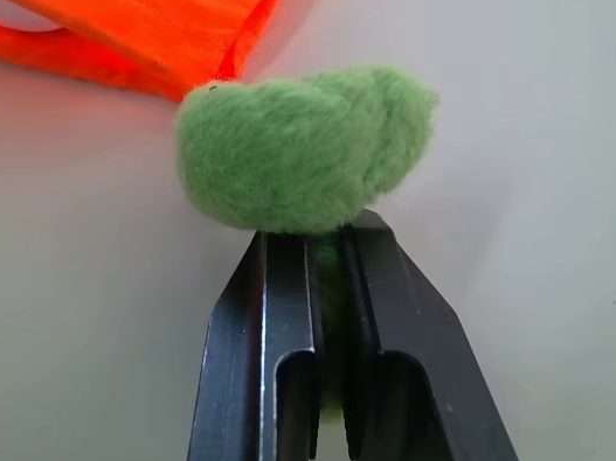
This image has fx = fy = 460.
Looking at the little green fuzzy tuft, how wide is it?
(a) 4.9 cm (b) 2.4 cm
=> b
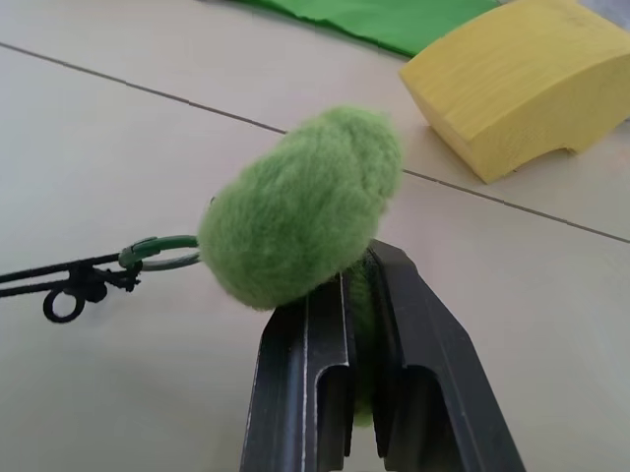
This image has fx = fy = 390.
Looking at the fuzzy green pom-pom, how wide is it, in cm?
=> 2.5 cm
